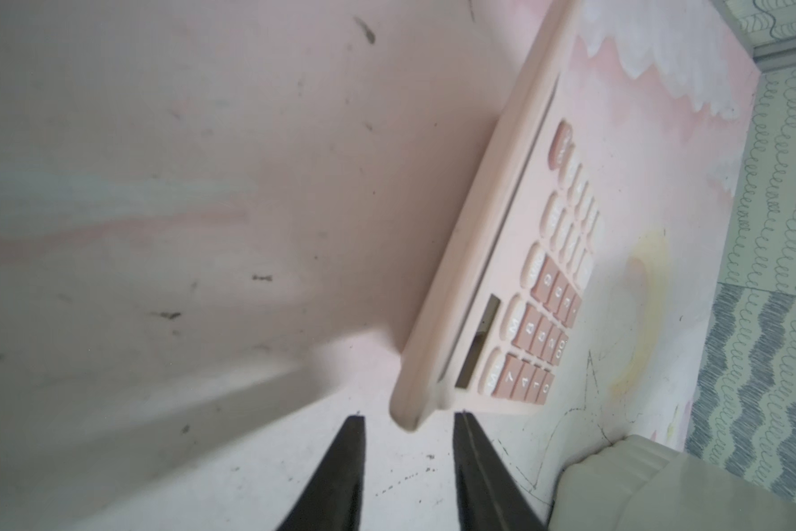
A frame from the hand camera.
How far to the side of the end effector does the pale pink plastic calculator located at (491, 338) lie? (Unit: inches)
1.1 inches right
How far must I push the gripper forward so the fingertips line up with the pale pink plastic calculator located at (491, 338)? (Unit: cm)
about 2.2 centimetres
